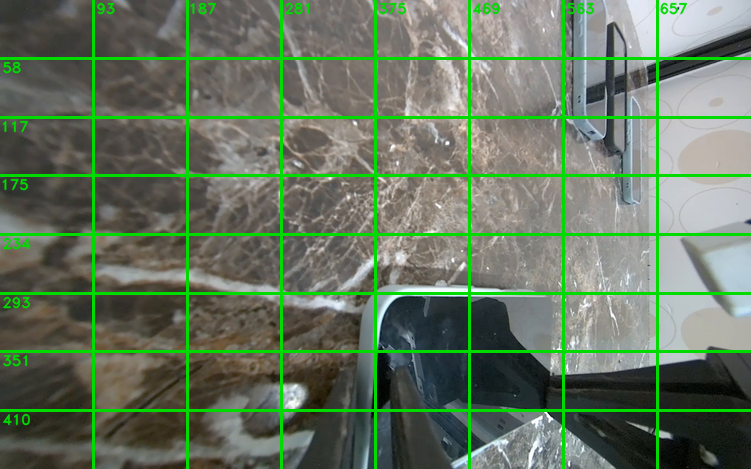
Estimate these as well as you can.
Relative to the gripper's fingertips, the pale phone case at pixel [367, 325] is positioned 0.001 meters to the left, 0.016 meters up and 0.012 meters forward.
